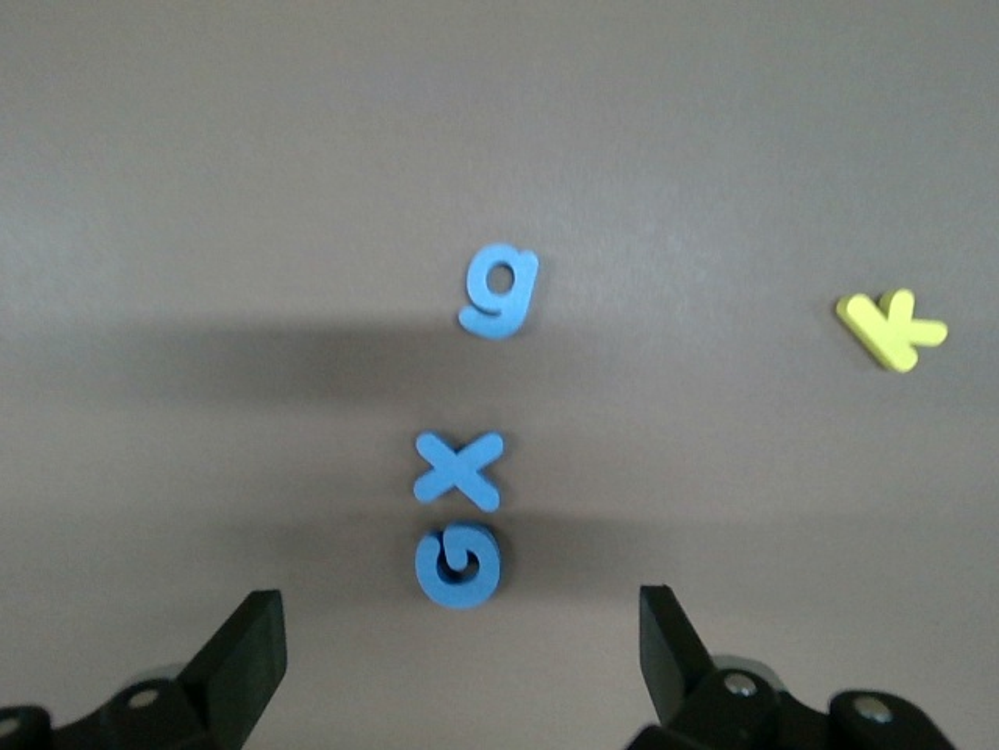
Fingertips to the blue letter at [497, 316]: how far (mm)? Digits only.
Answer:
95
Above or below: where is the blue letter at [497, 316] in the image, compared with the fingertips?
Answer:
above
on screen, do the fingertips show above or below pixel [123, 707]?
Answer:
above
